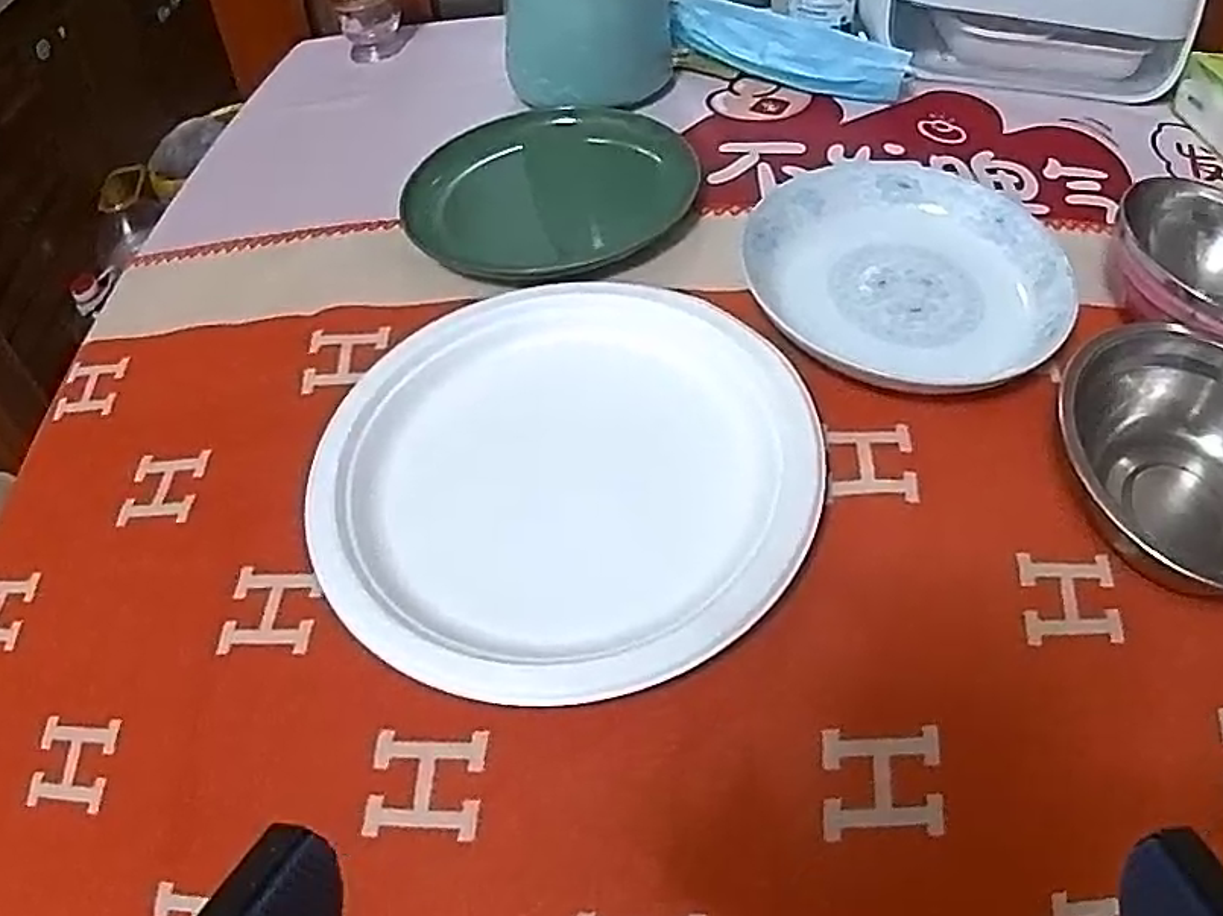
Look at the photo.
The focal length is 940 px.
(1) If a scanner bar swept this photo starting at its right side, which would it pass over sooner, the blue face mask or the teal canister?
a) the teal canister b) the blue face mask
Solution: b
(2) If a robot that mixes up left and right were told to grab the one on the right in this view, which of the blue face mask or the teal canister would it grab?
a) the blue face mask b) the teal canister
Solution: b
